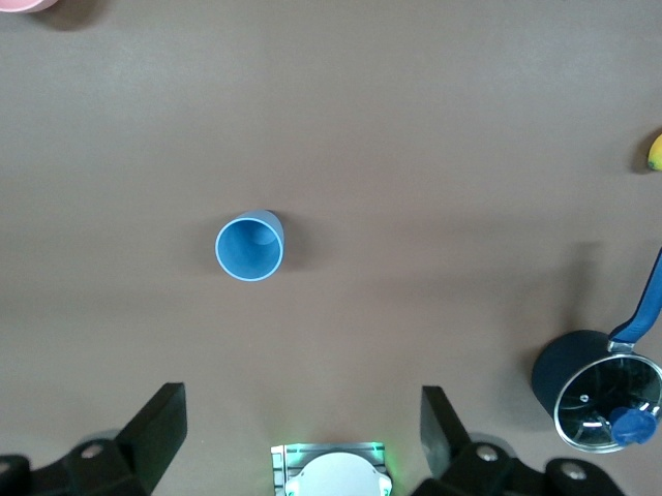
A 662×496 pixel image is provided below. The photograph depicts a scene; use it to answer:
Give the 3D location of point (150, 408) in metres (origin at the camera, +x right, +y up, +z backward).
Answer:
(-0.059, -0.051, -0.128)

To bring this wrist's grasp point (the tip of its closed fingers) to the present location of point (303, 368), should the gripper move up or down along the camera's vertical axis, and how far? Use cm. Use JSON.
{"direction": "down", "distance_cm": 13.1}

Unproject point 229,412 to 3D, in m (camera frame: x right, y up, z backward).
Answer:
(-0.174, -0.272, -0.664)

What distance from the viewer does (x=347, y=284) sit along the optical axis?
1.971 feet

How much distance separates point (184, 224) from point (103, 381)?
30.3 cm

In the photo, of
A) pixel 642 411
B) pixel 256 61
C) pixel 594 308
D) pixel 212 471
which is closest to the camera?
pixel 256 61

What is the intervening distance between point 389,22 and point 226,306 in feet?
1.475

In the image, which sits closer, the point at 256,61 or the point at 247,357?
the point at 256,61

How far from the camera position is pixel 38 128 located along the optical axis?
517mm

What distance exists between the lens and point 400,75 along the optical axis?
51.4 centimetres

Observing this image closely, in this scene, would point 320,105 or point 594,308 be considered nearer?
point 320,105

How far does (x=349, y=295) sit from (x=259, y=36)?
14.57 inches

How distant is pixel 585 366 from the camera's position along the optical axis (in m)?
0.564

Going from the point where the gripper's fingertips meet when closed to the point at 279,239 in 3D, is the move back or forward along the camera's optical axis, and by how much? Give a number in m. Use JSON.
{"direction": "forward", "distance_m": 0.317}

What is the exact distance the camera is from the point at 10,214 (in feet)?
1.803

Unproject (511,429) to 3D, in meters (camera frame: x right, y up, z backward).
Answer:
(0.312, -0.316, -0.697)

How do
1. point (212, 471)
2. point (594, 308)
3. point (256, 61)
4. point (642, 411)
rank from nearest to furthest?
point (256, 61), point (642, 411), point (594, 308), point (212, 471)

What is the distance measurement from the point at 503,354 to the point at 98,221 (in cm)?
64.8

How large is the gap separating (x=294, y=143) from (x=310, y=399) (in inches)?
16.18

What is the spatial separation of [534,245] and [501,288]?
81mm

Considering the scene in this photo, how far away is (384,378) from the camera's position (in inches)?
25.74

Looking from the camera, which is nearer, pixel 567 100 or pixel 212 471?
pixel 567 100

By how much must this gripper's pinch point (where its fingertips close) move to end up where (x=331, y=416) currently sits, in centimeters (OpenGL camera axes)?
(0.7, -22.3, -51.0)

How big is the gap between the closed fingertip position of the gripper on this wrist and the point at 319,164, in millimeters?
419

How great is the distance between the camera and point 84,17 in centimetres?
48.0

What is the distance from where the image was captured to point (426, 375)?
65.5 cm

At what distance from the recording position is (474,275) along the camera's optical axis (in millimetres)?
603
